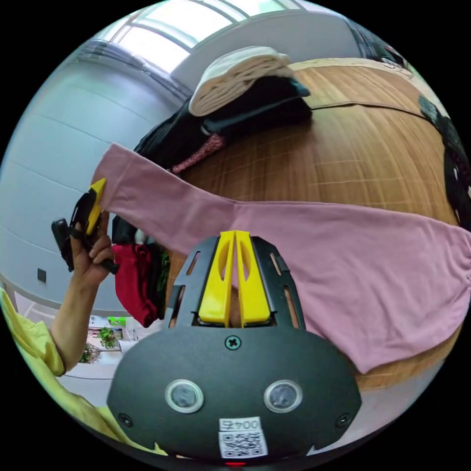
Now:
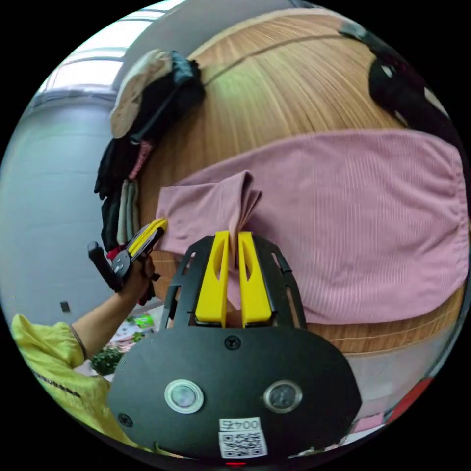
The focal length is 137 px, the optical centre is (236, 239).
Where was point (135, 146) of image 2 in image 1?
[203, 136]
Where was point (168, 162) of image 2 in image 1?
[249, 170]
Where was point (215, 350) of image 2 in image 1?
on the gripper
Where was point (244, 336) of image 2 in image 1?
on the gripper
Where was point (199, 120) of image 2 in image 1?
[308, 143]
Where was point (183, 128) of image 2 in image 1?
[279, 142]
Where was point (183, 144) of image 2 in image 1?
[282, 160]
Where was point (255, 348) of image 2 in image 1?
on the gripper
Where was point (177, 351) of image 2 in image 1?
on the gripper
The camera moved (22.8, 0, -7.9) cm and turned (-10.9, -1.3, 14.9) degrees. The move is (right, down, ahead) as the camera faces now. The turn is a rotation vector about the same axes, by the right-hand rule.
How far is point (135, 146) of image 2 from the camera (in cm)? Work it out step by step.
Same point in image 1: (203, 136)
Lens distortion: too large to triangulate
Estimated depth ≈ 42.0 cm
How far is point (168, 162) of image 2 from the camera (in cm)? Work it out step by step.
Same point in image 1: (249, 170)
Lens distortion: too large to triangulate
Estimated depth ≈ 41.0 cm
